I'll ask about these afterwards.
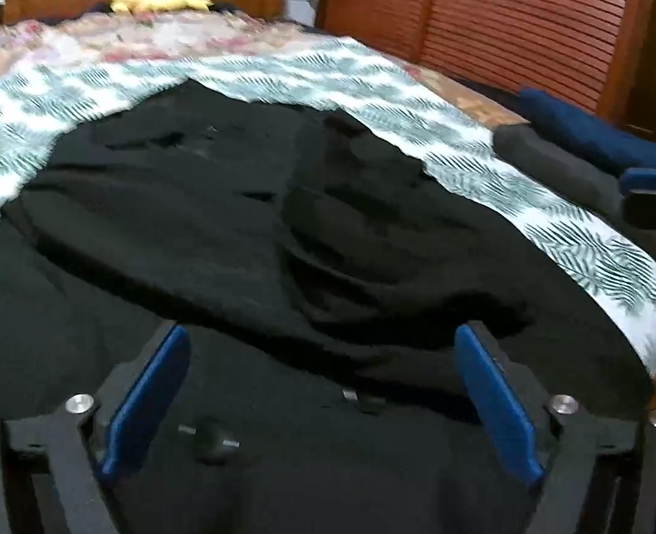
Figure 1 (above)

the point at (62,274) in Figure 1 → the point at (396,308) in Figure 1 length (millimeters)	216
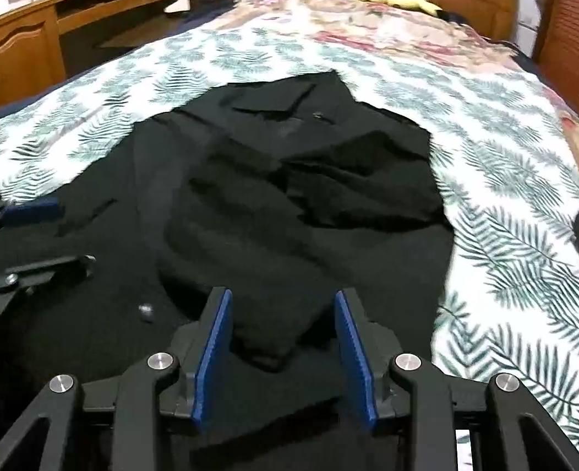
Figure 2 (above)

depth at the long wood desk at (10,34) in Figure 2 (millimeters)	870
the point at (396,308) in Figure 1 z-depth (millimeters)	198
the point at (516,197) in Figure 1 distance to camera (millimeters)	440
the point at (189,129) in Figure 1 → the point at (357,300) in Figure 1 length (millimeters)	333
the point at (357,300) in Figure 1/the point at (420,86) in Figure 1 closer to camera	point at (357,300) in Figure 1
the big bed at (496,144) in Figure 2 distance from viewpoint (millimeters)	502
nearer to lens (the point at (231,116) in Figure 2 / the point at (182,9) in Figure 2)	point at (231,116) in Figure 2
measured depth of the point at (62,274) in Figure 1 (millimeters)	213
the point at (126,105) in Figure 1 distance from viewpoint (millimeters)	489
